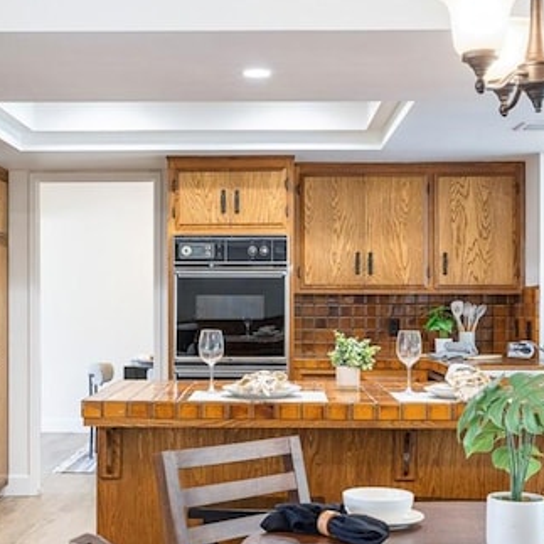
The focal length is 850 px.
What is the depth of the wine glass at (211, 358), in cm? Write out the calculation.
Opposite edges: (211, 328), (211, 391)
Physical size ~ 22.7 cm
Size in pixels = 391 - 328 = 63 px
Depth = focal length * physical size / size in pixels = 850 * 22.7 / 63 = 306.3 cm
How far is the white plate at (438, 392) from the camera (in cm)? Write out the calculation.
Opposite edges: (423, 390), (455, 392)
Physical size ~ 11.4 cm
Size in pixels = sqrt((455 - 423)**2 + (392 - 390)**2) = 32 px
Depth = focal length * physical size / size in pixels = 850 * 11.4 / 32 = 302.8 cm
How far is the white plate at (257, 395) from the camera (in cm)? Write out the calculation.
Opposite edges: (223, 392), (298, 393)
Physical size ~ 26.4 cm
Size in pixels = sqrt((298 - 223)**2 + (393 - 392)**2) = 75 px
Depth = focal length * physical size / size in pixels = 850 * 26.4 / 75 = 299.2 cm
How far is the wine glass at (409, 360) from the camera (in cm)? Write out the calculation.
Opposite edges: (408, 329), (408, 392)
Physical size ~ 22.9 cm
Size in pixels = 392 - 329 = 63 px
Depth = focal length * physical size / size in pixels = 850 * 22.9 / 63 = 309.0 cm
